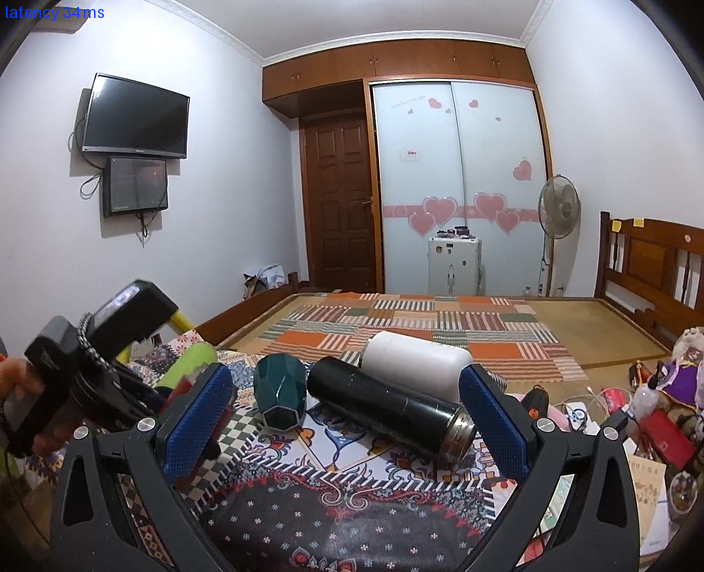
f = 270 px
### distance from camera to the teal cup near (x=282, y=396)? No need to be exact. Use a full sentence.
The teal cup near (x=282, y=396) appears at a camera distance of 0.29 metres.

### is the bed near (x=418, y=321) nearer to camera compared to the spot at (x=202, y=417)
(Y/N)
N

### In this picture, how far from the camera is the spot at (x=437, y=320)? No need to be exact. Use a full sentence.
The range from the camera to the spot at (x=437, y=320) is 1.09 metres.

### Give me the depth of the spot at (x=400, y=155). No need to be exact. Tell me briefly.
The spot at (x=400, y=155) sits 2.01 metres from the camera.

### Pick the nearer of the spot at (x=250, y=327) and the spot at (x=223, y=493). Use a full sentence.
Between the spot at (x=250, y=327) and the spot at (x=223, y=493), the one more in the foreground is the spot at (x=223, y=493).

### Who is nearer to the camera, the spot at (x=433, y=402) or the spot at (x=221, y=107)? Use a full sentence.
Of the spot at (x=433, y=402) and the spot at (x=221, y=107), the camera is closer to the spot at (x=433, y=402).

